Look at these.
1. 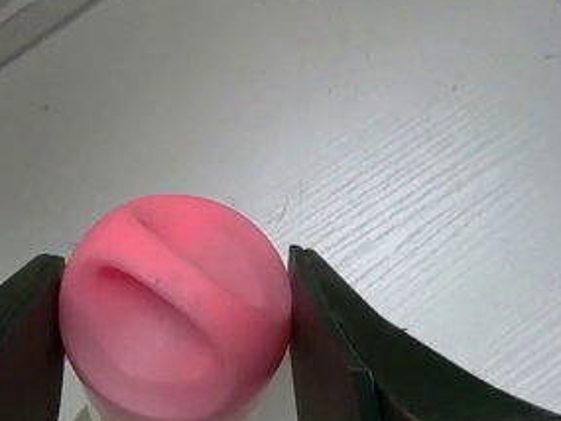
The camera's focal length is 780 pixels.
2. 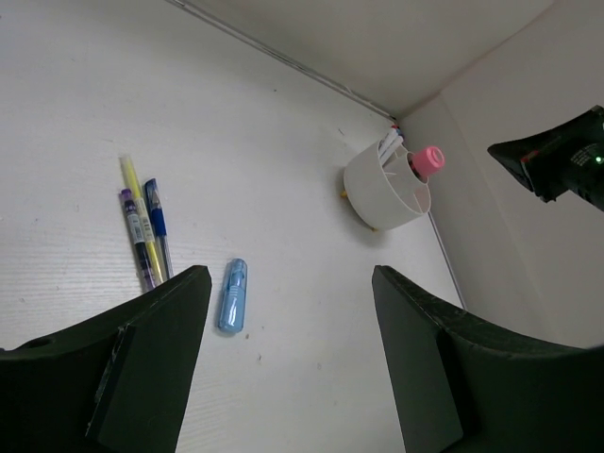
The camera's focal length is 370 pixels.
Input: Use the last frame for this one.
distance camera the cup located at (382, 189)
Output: 57.8 centimetres
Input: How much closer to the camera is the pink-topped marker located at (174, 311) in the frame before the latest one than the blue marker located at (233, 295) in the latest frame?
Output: 26.3 centimetres
